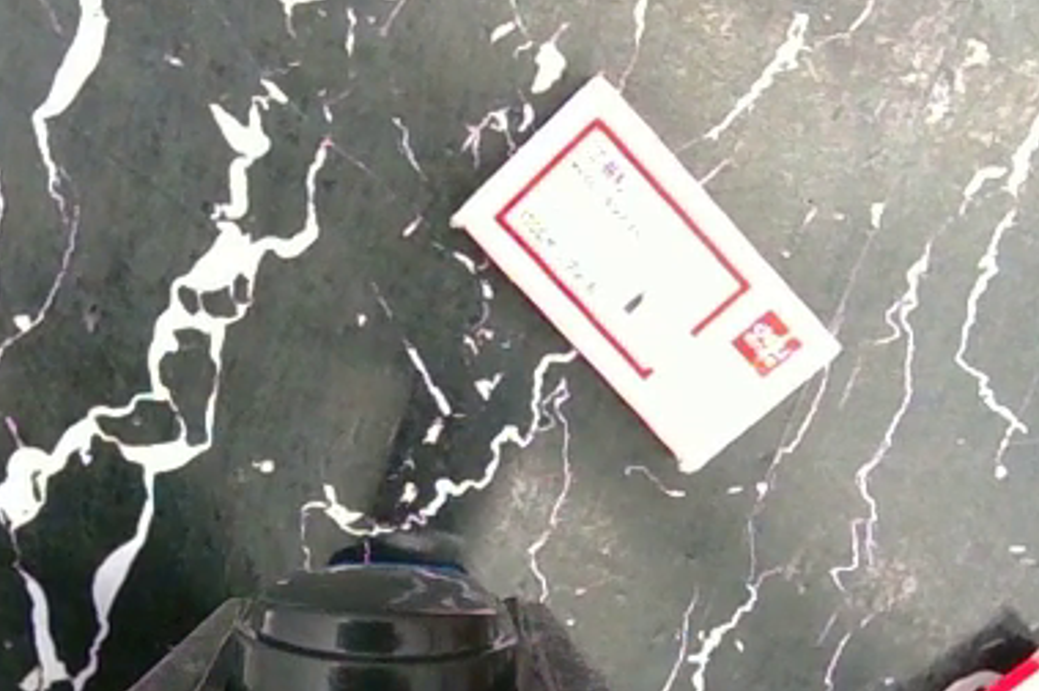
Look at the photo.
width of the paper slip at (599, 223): 4 centimetres
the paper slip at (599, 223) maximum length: 7 centimetres
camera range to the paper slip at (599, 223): 22 centimetres
